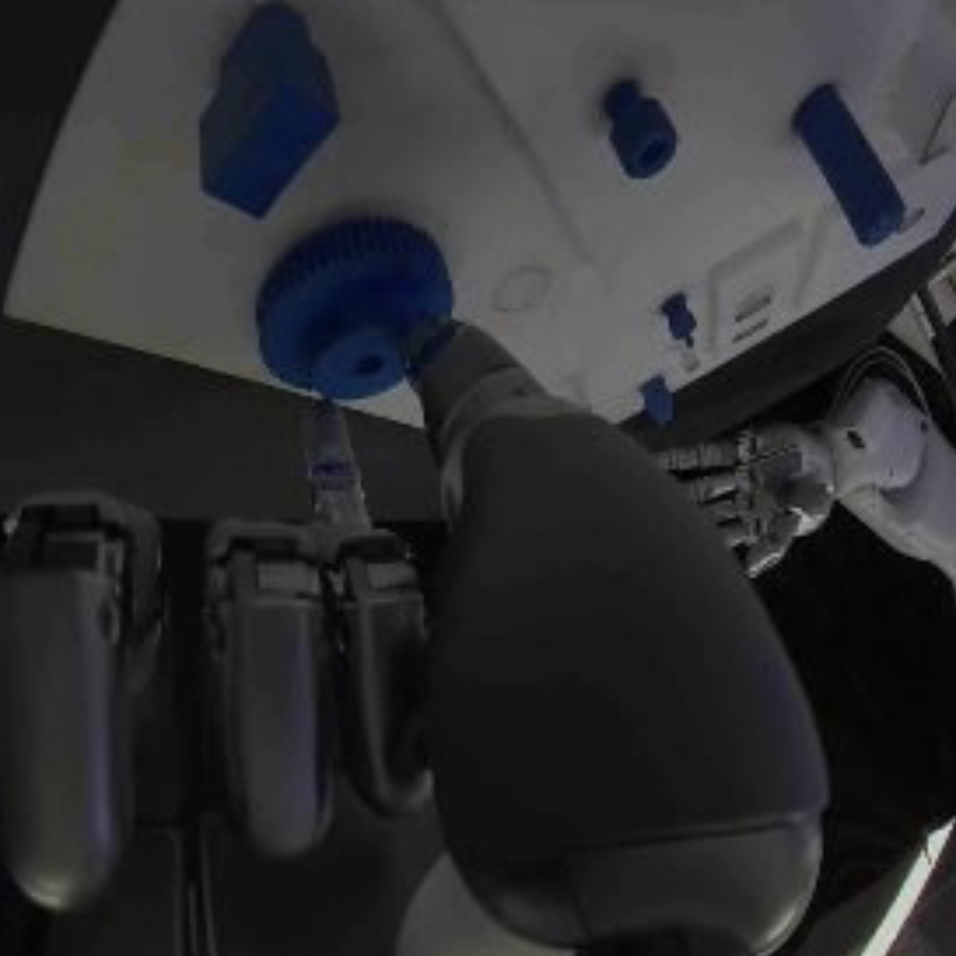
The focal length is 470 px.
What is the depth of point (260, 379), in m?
0.163
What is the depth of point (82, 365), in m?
0.126
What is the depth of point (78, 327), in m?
0.106
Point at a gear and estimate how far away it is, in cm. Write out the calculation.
Position in the image: (351, 299)
Opposite edges: (295, 382), (408, 226)
Apparent size = √((408 − 295)² + (382 − 226)²) = 193 px
Actual size ≈ 5.2 cm
Depth = focal length × actual size / apparent size = 470 × 5.2 / 193 = 12.7 cm
